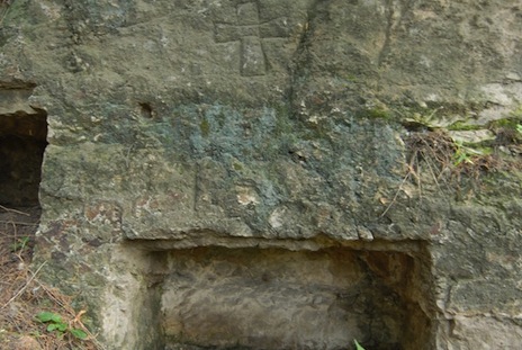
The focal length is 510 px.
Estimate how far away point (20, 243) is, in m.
2.352
